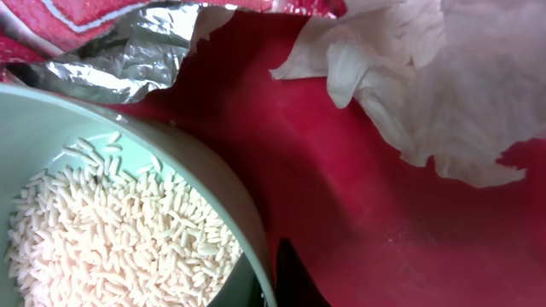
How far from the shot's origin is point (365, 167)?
0.095m

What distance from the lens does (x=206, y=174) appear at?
76 millimetres

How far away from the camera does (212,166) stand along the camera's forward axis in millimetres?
83

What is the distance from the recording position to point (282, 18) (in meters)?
0.081

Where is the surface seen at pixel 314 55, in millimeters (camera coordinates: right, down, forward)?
(12, -28, 79)

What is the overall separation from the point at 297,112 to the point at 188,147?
0.118 feet

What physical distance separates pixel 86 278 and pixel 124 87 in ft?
0.233

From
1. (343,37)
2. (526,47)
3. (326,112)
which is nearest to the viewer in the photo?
(526,47)

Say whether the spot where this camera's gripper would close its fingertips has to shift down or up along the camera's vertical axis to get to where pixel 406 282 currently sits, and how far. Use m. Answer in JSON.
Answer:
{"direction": "down", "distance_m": 0.018}

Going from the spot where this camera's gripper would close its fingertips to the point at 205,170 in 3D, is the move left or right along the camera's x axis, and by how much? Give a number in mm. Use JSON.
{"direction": "left", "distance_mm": 18}

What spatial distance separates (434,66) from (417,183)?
5.2cm

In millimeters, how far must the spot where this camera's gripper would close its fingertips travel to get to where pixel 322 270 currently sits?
27

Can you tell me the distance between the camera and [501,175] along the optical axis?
67 mm

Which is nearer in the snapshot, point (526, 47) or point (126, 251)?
point (526, 47)

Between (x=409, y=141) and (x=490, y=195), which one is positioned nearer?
(x=409, y=141)

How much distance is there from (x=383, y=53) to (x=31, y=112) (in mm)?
98

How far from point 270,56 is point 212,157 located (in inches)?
1.44

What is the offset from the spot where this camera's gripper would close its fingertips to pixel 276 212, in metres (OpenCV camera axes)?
(0.002, -0.012, 0.006)

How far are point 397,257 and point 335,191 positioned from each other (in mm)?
38

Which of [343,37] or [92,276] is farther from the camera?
[92,276]

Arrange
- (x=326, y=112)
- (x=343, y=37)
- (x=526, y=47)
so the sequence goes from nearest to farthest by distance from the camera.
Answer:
(x=526, y=47) < (x=343, y=37) < (x=326, y=112)

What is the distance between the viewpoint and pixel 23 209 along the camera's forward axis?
97 mm

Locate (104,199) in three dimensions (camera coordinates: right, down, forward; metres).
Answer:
(-0.056, 0.015, 0.092)

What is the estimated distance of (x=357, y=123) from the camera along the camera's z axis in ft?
0.298

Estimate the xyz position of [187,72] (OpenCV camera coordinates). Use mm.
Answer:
(-27, -26, 87)

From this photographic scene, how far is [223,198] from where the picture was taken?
7.5cm

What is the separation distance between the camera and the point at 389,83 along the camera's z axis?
65 mm
